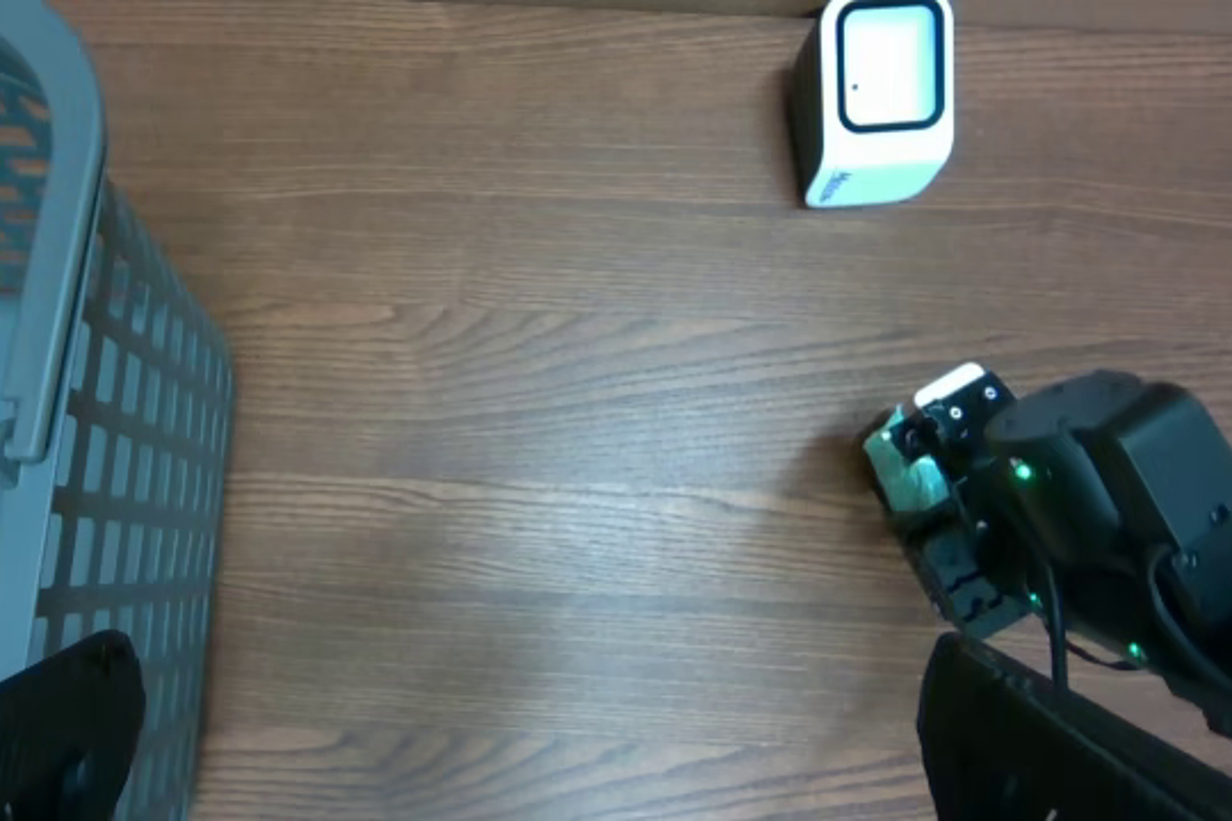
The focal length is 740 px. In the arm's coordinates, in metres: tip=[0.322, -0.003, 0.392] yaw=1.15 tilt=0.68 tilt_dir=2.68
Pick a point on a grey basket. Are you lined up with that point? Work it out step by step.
Grey basket: pixel (10, 366)
Where the gripper would land, going straight down: (496, 599)
Gap right in the picture ~ -0.151 m
Gap up in the picture ~ 0.073 m
Picture right, in the arm's axes = (cos(yaw), sin(yaw)) = (cos(1.15), sin(1.15)) = (0.408, 0.913)
Picture up, in the arm's axes = (-sin(yaw), cos(yaw)) = (-0.913, 0.408)
Move = gap right * picture right + gap up * picture up = -0.151 * (0.408, 0.913) + 0.073 * (-0.913, 0.408) = (-0.128, -0.108) m
New position = tip + move = (0.322, -0.003) + (-0.128, -0.108) = (0.194, -0.111) m
Length of the move = sqrt((-0.128)**2 + (-0.108)**2) = 0.167 m
Lined up (within 0.02 m)? 0.167 >= 0.02, so no
